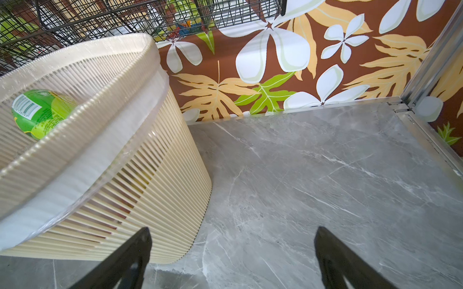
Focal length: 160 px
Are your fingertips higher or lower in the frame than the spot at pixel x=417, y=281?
In the frame, the fingertips appear higher than the spot at pixel x=417, y=281.
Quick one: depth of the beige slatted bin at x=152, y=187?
Maybe 196mm.
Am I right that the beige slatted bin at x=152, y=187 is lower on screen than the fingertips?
No.
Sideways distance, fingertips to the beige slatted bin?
From here, 93mm left.
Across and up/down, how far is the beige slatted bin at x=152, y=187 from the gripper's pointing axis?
It's 93mm left and 45mm down.
